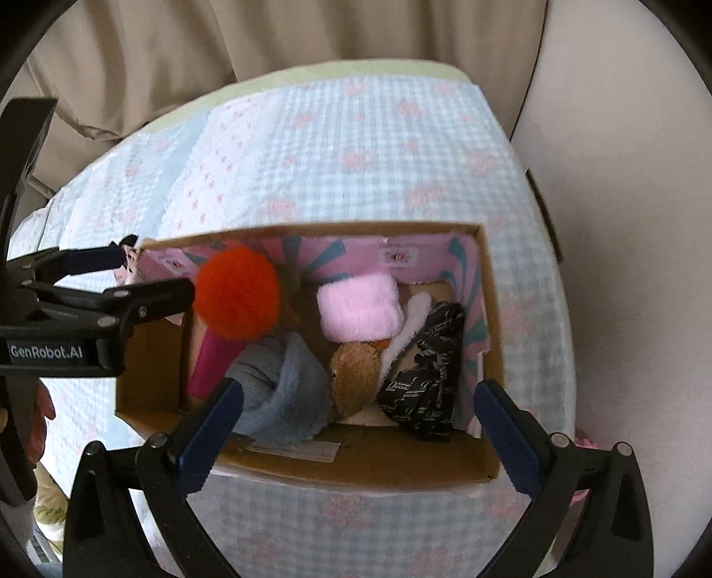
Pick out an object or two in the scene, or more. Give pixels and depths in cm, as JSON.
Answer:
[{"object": "brown plush", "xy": [353, 377], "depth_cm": 20.4}, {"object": "grey-blue fleece", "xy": [285, 395], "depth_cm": 16.6}, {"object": "fluffy pink roll", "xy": [360, 307], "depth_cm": 20.4}, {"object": "open cardboard box", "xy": [485, 321], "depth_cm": 15.7}, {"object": "black printed cloth", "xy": [426, 377], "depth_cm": 20.1}]

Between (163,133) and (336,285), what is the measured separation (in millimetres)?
657

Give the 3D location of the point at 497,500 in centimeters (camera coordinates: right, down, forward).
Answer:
(13.9, 19.5, 19.2)

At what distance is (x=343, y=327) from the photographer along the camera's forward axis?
0.691ft

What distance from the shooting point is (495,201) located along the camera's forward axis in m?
0.284

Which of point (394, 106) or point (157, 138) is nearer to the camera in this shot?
point (394, 106)

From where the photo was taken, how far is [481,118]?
0.336 metres

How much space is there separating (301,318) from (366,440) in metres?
0.129

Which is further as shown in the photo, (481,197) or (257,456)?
(481,197)

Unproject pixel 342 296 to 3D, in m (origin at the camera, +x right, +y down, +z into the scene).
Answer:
(-0.011, -0.006, 0.207)

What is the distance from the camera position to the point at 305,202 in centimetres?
31.5

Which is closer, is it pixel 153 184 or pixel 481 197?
pixel 481 197

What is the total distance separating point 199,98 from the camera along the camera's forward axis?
48.8 centimetres

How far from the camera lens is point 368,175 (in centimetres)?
31.5

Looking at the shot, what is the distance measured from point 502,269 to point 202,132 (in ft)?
1.908

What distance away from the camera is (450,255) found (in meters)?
0.206

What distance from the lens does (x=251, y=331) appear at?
19.3 cm

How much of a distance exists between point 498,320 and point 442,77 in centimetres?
53.8
